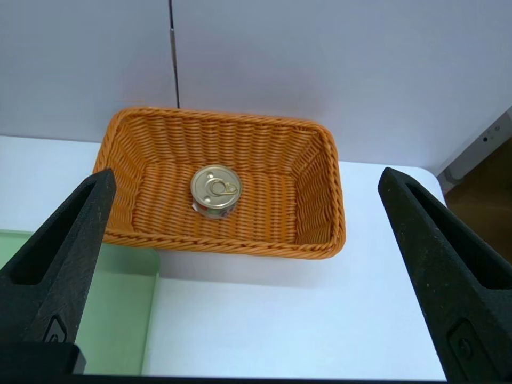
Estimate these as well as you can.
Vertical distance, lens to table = 42.8 cm
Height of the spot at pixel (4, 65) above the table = 14.2 cm
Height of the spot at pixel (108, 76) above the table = 13.6 cm
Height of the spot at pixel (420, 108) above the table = 12.1 cm
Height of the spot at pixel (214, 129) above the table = 7.2 cm
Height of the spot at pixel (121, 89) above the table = 11.5 cm
